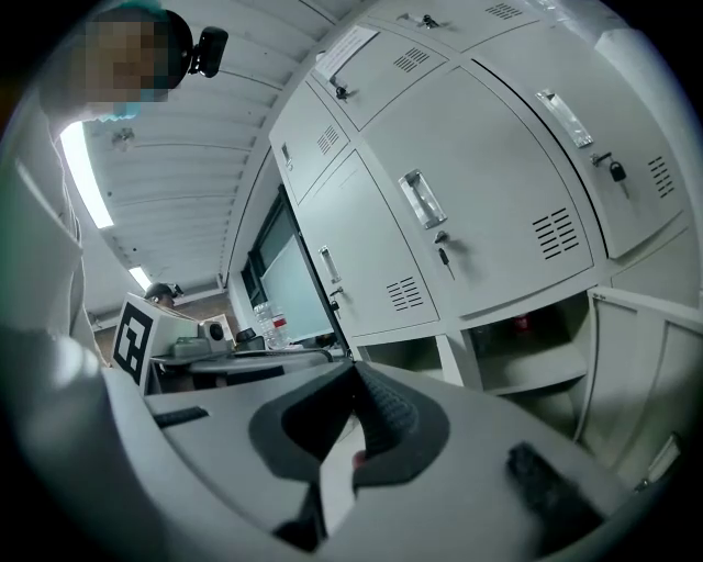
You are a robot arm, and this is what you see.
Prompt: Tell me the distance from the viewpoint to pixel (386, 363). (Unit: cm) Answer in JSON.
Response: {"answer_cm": 51.8}

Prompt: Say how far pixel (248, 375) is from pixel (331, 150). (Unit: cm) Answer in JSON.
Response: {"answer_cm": 49.4}

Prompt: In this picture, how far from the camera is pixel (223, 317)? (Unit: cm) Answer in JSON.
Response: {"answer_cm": 348.7}

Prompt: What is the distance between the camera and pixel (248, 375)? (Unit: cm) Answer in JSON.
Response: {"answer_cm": 9.5}

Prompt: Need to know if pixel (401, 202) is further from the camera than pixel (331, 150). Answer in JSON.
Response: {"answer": false}

